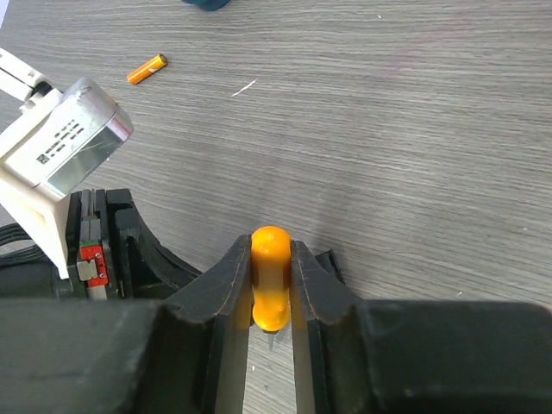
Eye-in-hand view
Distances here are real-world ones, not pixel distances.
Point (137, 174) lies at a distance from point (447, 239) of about 26.1 cm.
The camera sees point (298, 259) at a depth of 11.6 cm.
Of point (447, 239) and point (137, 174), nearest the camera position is point (447, 239).
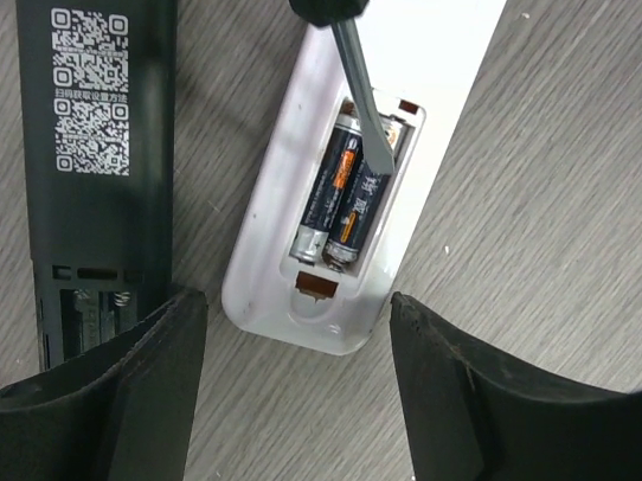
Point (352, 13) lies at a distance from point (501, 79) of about 9.8 cm.
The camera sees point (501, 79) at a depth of 14.8 cm.
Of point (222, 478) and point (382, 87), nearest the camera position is point (382, 87).
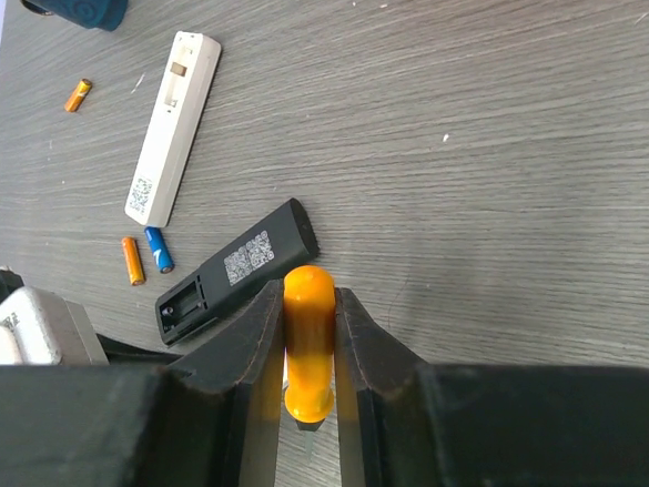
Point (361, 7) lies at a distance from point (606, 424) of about 26.7 cm.
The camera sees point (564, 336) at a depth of 17.5 cm.
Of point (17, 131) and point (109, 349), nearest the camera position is point (109, 349).
